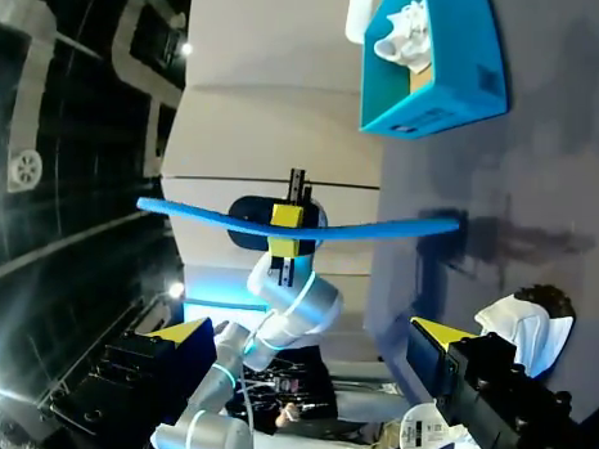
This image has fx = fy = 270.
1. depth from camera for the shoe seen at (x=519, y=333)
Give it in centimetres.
about 18.3 cm
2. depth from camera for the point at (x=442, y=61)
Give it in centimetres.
about 27.4 cm
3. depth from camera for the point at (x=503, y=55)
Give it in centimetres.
about 27.1 cm
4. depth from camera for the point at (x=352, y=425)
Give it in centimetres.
about 240.4 cm
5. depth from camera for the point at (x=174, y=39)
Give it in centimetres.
about 380.1 cm
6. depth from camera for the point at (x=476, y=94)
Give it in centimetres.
about 28.5 cm
